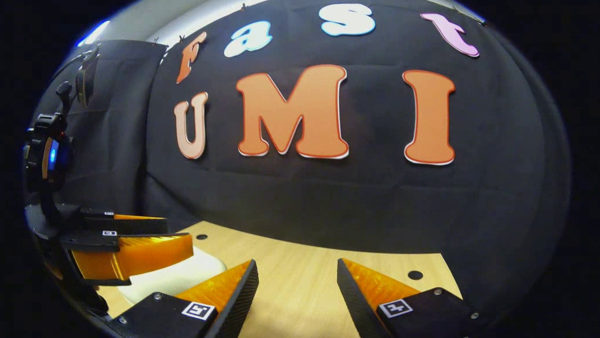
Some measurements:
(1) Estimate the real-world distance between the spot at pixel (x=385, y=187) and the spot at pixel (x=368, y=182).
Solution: approx. 5 cm
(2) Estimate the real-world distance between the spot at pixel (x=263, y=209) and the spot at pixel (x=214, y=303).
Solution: approx. 60 cm
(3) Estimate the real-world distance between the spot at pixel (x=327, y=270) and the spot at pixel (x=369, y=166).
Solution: approx. 38 cm
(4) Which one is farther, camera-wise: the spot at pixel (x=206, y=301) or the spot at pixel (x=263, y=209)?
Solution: the spot at pixel (x=263, y=209)
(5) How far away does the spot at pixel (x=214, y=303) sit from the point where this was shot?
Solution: approx. 7 cm
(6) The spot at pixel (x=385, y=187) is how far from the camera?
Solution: approx. 49 cm
